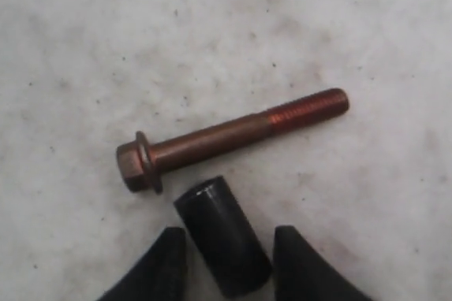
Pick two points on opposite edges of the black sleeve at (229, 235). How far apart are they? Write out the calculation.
Actual size ≈ 1.7 cm
Edges: (200, 252), (250, 224)
Apparent size = √((250 − 200)² + (252 − 224)²) = 57 px
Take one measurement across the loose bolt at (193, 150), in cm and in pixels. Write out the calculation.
Actual size ≈ 6.2 cm
Edges: (119, 167), (314, 125)
Apparent size = √((314 − 119)² + (167 − 125)²) = 199 px
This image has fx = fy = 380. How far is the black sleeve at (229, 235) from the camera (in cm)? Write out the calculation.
Distance from the camera = focal length × actual size / apparent size = 380 × 1.7 / 57 = 11.3 cm
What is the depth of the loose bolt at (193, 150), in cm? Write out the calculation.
Distance from the camera = focal length × actual size / apparent size = 380 × 6.2 / 199 = 11.8 cm
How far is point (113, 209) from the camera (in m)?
0.126
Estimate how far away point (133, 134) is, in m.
0.125
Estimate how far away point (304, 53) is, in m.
0.128
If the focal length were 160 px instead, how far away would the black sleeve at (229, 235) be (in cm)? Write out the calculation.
Distance from the camera = focal length × actual size / apparent size = 160 × 1.7 / 57 = 4.8 cm
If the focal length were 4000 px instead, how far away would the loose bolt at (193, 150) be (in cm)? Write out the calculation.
Distance from the camera = focal length × actual size / apparent size = 4000 × 6.2 / 199 = 124.6 cm
